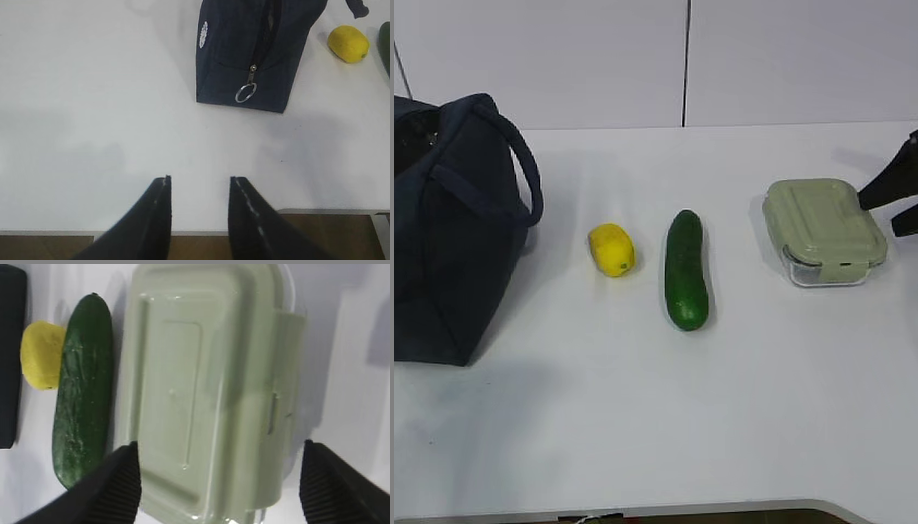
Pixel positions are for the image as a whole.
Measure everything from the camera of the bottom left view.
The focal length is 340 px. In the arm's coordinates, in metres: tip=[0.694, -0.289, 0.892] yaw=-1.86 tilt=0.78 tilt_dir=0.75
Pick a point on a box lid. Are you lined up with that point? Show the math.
Box lid: pixel (207, 386)
Spot straight below the gripper: (262, 450)
Error right in the picture ≈ -0.026 m
Error up in the picture ≈ 0.027 m
Picture right, in the arm's axes = (cos(yaw), sin(yaw)) = (cos(-1.86), sin(-1.86)) = (-0.285, -0.958)
Picture up, in the arm's axes = (-sin(yaw), cos(yaw)) = (0.958, -0.285)
Move = error right × picture right + error up × picture up = -0.026 × (-0.285, -0.958) + 0.027 × (0.958, -0.285) = (0.033, 0.017) m
Goal = tip + move = (0.694, -0.289) + (0.033, 0.017) = (0.727, -0.272) m
Distance to move = √(0.033² + 0.017²) = 0.037 m
Lined up (within 0.02 m)? 0.037 ≥ 0.02, so no
